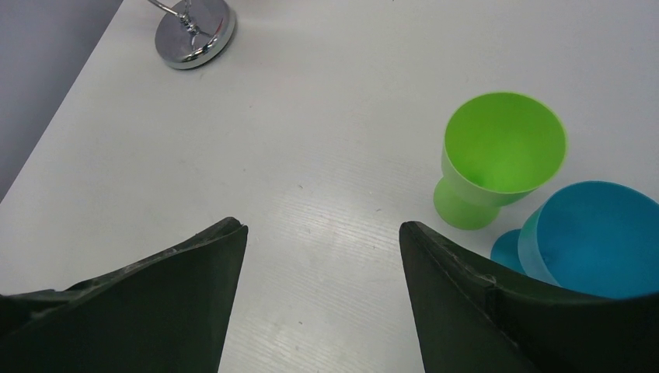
**please estimate depth for the point at x=434, y=150
(in centimeters)**
42.8 cm

**please estimate depth for the point at x=237, y=128
(in centimeters)**
50.6 cm

**please estimate depth for the point at x=549, y=67
(in centimeters)**
42.7 cm

**please estimate depth for the point at x=357, y=308
(in centimeters)**
39.1 cm

**please estimate depth for the point at x=38, y=142
(in centimeters)**
59.5 cm

**please estimate depth for the point at x=510, y=75
(in centimeters)**
43.5 cm

**Roughly how far is the point at x=357, y=308 from the point at x=510, y=75 in the actual scene? (in centimeters)**
35.5 cm

